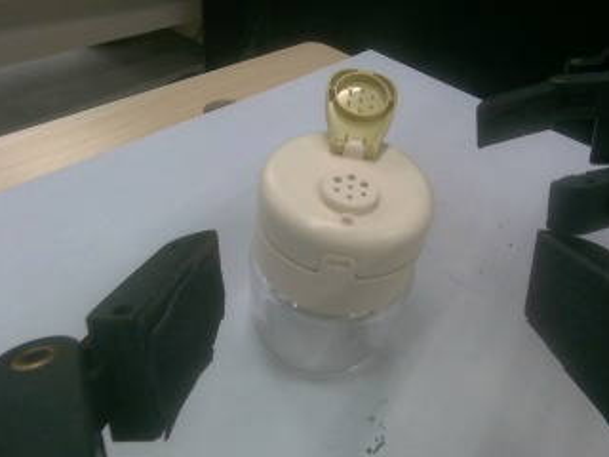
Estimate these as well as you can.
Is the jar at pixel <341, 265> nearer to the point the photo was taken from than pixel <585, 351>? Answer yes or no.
No
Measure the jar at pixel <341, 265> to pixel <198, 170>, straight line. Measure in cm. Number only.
23
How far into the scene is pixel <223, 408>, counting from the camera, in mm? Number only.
220
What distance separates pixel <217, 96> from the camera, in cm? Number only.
49
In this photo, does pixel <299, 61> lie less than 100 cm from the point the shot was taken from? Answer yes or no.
Yes
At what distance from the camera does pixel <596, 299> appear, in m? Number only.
0.07
